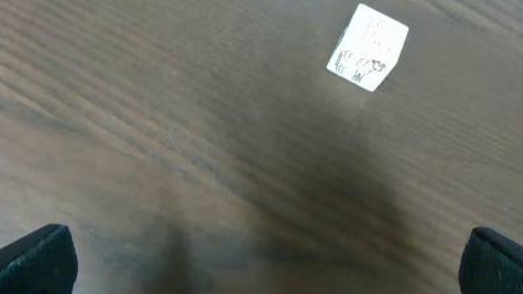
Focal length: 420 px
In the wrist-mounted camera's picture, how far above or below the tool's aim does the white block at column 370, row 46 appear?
0.1 cm up.

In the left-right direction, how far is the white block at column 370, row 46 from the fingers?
5.5 cm to the right.

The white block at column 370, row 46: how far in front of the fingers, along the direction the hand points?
13.7 cm.

